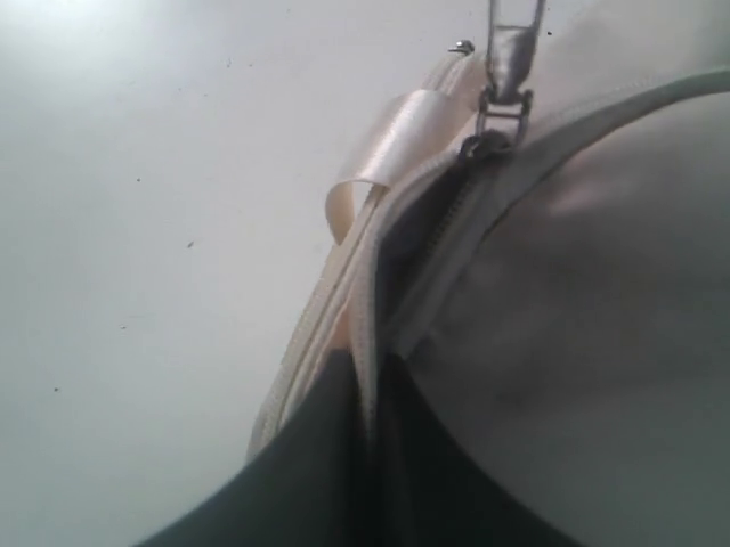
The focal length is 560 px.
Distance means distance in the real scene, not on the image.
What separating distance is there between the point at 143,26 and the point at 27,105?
0.312 feet

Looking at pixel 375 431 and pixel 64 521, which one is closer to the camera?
pixel 375 431

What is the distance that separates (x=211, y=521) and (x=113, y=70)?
1.286 ft

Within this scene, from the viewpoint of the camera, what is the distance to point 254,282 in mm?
308

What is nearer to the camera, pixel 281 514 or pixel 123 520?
pixel 281 514

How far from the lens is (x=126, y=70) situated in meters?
0.39

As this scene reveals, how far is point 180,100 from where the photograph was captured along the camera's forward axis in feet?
1.22

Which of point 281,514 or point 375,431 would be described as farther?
point 375,431

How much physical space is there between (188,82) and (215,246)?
0.421 feet

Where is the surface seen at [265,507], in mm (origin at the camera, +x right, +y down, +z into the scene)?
(-11, 30, 65)

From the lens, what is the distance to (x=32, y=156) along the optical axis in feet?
1.18

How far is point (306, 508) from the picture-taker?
65 mm

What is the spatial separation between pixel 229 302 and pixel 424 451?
238mm

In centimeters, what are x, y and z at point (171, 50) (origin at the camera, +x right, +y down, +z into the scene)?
(-13.2, -13.8, 39.2)

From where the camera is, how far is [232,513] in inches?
2.50

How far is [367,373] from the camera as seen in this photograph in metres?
0.11

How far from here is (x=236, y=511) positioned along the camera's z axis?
6.4 centimetres
